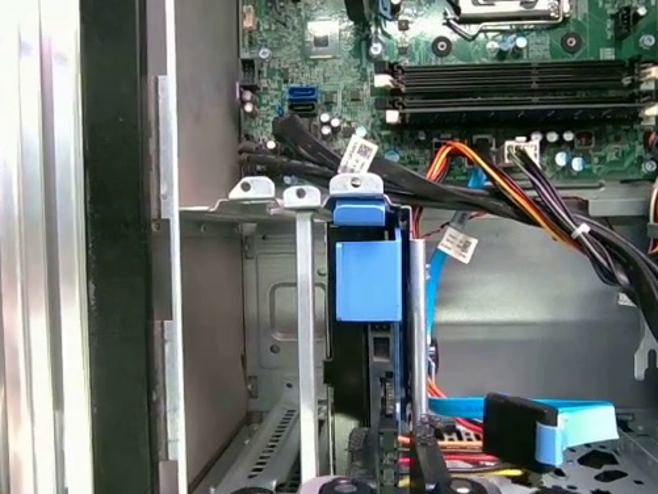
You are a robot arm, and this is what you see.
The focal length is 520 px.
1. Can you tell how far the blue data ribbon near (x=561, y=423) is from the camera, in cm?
Looks like 10.6 centimeters.
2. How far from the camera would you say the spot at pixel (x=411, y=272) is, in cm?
The spot at pixel (x=411, y=272) sits about 17.8 centimeters away.
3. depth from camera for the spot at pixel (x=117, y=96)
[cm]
It's roughly 15.8 centimeters from the lens.
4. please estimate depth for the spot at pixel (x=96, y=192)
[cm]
About 15.9 centimeters.
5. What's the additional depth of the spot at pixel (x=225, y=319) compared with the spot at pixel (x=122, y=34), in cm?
Depth difference is 12.9 centimeters.
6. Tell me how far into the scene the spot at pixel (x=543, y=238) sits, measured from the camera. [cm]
The depth is 31.2 centimeters.
